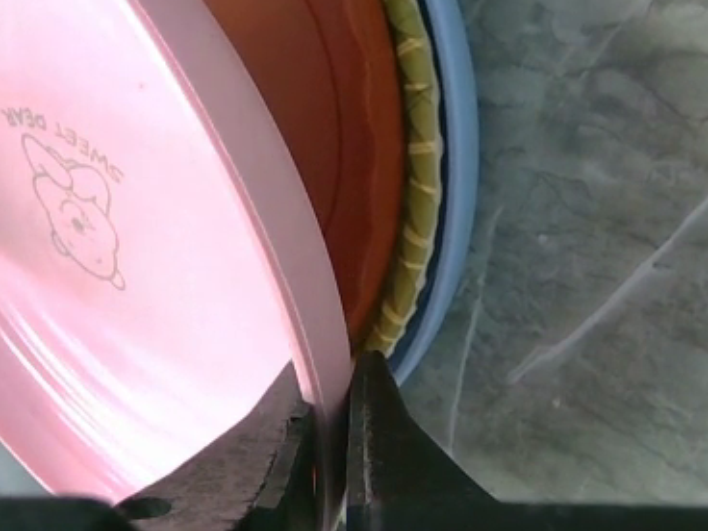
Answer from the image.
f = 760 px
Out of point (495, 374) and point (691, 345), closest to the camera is point (691, 345).
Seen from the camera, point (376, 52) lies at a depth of 169mm.
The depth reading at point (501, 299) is 208mm.
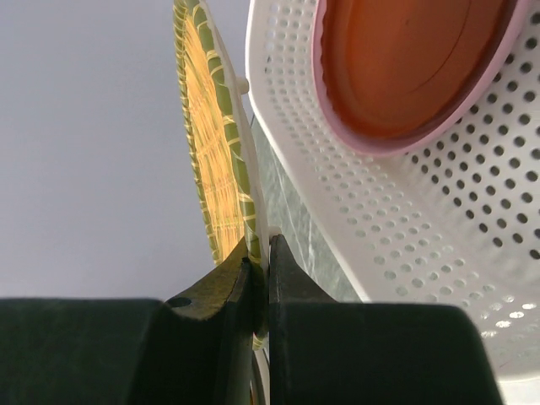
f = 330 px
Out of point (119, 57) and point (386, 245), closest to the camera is point (386, 245).
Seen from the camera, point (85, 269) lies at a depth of 770mm.
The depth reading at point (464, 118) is 216mm.
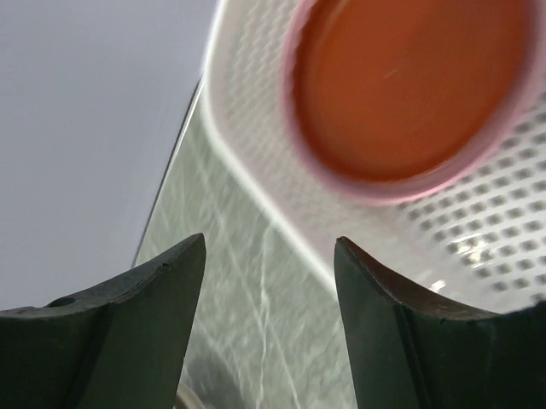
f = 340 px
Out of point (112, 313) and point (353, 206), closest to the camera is point (112, 313).
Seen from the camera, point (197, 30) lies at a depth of 431mm.
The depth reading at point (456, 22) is 219mm.
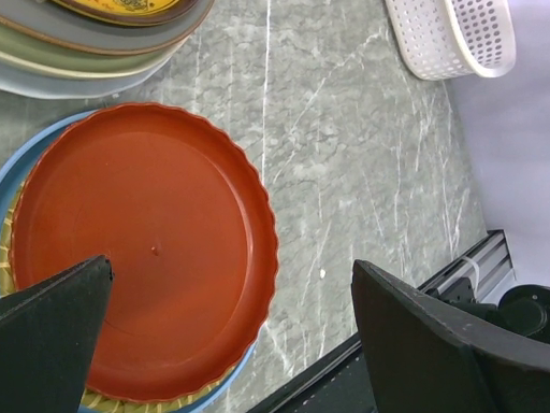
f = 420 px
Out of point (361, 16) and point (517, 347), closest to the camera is point (517, 347).
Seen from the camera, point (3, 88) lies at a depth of 201mm.
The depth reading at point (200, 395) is 253mm.
